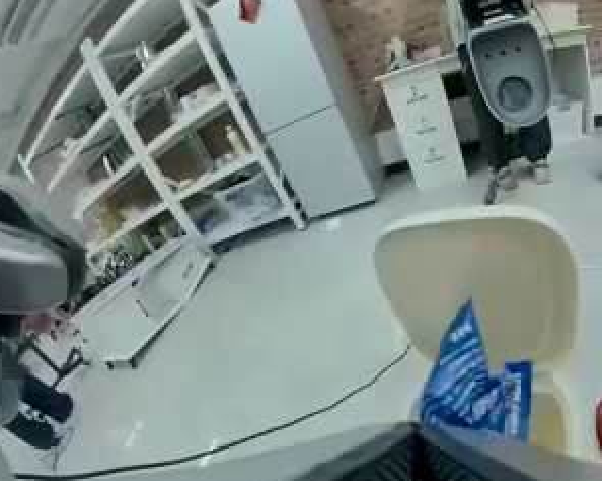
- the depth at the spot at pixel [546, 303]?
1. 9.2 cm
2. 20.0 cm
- 2.
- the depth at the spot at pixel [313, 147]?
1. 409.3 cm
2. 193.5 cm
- 2.
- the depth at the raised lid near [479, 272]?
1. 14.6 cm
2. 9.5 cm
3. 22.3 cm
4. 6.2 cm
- 3.
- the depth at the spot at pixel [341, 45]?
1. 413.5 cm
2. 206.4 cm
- 2.
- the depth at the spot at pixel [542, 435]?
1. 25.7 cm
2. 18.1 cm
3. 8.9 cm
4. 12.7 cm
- 1.
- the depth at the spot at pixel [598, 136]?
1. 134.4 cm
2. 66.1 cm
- 1.
